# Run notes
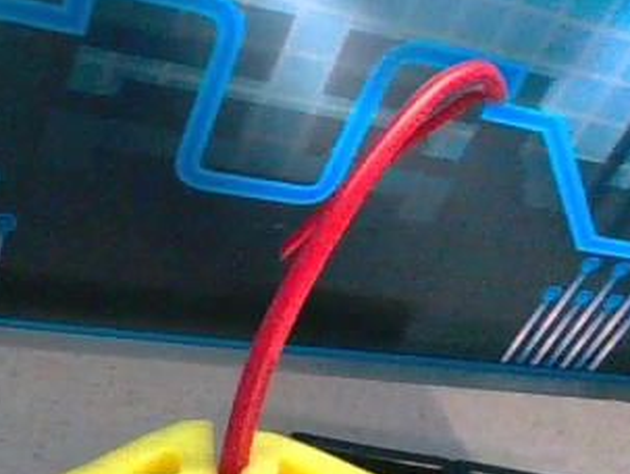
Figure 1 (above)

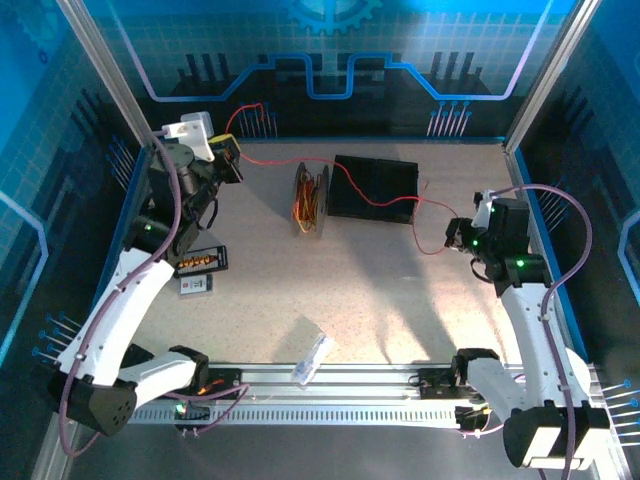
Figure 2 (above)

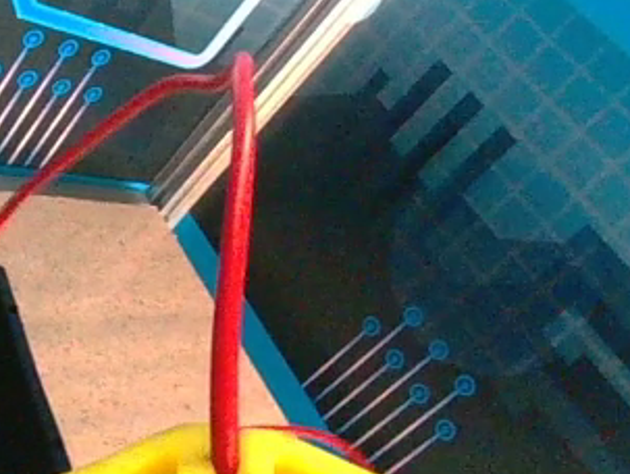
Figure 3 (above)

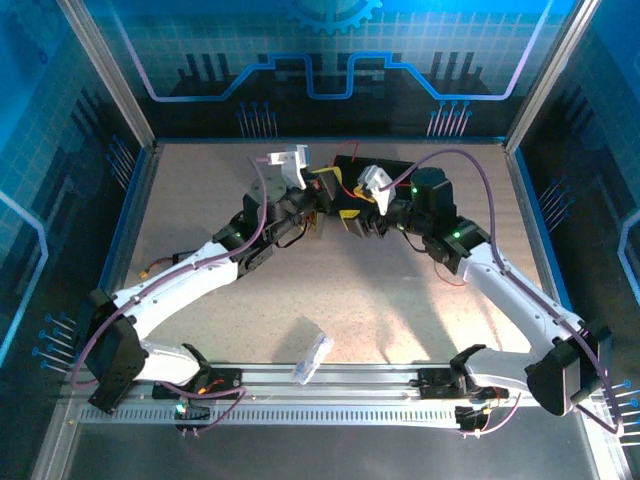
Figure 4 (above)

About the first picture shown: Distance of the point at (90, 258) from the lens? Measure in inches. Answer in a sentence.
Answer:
I'd say 24.3 in.
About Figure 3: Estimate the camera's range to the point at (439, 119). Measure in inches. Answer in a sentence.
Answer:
It's roughly 29.1 in from the lens.
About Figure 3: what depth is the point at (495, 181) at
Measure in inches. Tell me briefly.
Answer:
Roughly 28.1 in.
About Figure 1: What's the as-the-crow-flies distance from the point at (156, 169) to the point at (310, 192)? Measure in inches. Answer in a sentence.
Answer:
That's roughly 4.9 in.
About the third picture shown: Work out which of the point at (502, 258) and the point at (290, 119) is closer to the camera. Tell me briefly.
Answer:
The point at (502, 258), I think.
